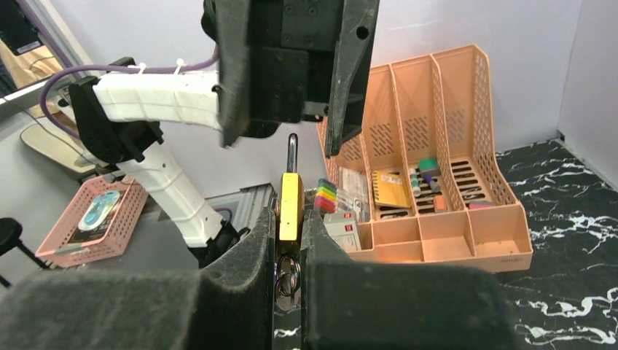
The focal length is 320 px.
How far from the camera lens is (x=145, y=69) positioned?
15.32 inches

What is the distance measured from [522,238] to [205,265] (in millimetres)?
549

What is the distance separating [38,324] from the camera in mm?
30

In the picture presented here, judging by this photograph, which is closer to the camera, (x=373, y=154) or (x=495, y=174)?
(x=495, y=174)

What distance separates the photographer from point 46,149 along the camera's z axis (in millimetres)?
2140

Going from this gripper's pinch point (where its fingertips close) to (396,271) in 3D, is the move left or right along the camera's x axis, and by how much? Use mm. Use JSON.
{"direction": "right", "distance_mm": 17}

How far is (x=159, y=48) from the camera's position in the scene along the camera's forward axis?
688 mm

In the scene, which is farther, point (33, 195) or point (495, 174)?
point (33, 195)

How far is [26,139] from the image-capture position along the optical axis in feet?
6.918

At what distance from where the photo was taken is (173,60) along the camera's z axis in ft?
2.305

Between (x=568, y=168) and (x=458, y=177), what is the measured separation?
21.4 centimetres

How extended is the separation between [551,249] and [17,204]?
107.41 inches

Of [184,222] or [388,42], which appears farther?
[388,42]

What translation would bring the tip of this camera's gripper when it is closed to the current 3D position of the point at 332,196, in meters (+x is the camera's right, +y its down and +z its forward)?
(0.054, 0.019, 0.480)

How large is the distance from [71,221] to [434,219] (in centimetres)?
98.3

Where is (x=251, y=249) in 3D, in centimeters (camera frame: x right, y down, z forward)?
(-1.7, 2.1, 9.3)

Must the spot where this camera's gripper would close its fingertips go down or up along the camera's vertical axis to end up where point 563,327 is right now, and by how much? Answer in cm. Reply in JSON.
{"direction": "down", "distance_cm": 19.0}

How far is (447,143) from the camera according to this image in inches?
24.00

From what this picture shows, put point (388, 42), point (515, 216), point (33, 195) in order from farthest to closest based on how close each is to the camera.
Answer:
point (33, 195)
point (388, 42)
point (515, 216)

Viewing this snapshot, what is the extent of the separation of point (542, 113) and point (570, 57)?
5.05 inches

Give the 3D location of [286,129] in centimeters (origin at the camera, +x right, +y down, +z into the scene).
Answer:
(-5.7, -12.2, 79.2)

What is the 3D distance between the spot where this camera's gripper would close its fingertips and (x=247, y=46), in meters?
0.102

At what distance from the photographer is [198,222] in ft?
1.776

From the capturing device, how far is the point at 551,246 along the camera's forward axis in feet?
1.746

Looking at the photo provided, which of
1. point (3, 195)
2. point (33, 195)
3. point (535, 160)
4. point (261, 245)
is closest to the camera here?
point (261, 245)

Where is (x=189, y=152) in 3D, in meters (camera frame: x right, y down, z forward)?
(-0.327, -0.069, 0.856)

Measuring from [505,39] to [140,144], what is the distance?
0.720 metres
